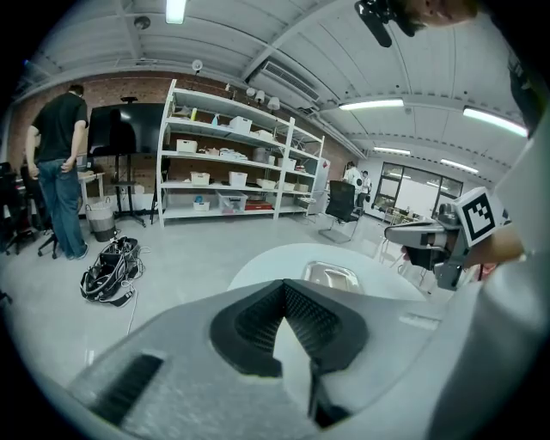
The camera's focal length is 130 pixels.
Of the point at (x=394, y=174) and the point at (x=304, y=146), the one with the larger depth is the point at (x=394, y=174).
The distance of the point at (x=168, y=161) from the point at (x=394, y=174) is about 6.93 meters.
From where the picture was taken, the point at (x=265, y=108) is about 2.23 meters away.
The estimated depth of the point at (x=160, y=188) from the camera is 1.29 meters.
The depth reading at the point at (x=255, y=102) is 2.05 meters.
